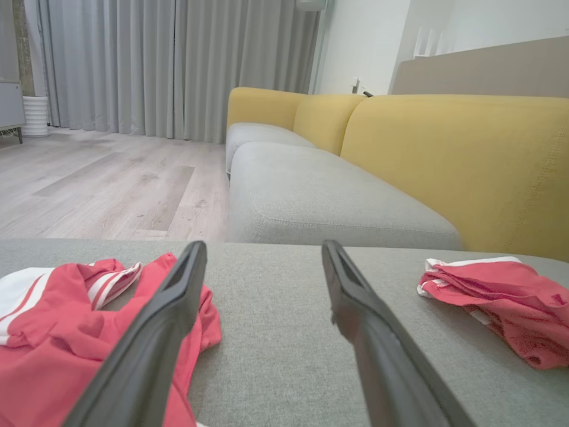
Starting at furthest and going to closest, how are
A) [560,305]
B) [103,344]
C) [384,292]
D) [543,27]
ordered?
[543,27], [384,292], [560,305], [103,344]

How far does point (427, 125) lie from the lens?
1015 millimetres

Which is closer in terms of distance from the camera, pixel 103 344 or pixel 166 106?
pixel 103 344

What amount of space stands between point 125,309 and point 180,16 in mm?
3637

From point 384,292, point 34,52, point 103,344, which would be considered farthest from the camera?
point 34,52

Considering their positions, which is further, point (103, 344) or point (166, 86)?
point (166, 86)

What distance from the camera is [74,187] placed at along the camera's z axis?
4.892ft

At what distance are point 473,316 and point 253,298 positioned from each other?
0.772 feet

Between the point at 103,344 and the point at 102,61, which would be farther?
the point at 102,61

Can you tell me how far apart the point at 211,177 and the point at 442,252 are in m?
1.79

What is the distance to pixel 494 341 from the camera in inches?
11.12

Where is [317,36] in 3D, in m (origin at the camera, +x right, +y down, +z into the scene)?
(0.366, -1.981, 3.336)

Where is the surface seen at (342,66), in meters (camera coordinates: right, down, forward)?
(0.493, -1.250, 2.544)

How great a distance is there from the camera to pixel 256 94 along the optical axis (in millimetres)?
2762

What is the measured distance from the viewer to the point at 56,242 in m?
0.35

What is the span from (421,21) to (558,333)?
76.92 inches

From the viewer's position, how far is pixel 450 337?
0.28 m

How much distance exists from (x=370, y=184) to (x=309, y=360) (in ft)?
2.63

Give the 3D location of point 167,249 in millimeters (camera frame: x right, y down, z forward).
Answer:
(-156, 48, 376)

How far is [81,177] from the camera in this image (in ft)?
5.42

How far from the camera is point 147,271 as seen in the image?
284mm

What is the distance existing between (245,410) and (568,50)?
130.4 cm

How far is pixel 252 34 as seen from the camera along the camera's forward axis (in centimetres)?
319.3
